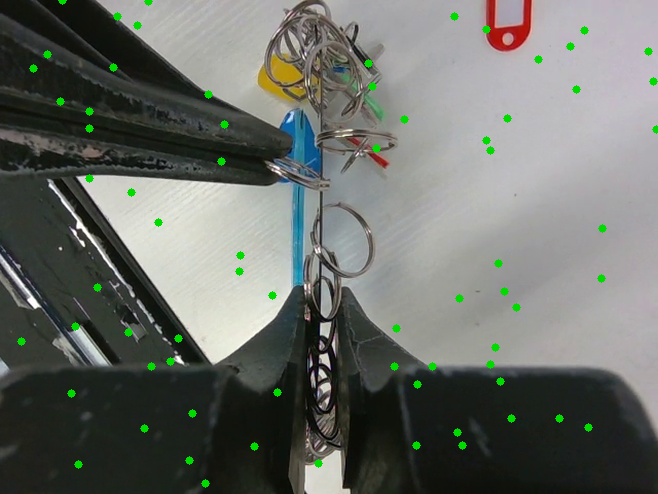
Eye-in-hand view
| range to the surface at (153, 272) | 26 cm. |
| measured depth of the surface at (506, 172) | 22 cm. |
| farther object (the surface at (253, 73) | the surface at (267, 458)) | The surface at (253, 73). |
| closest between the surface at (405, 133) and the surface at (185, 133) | The surface at (185, 133). |
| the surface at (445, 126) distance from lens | 22 cm. |
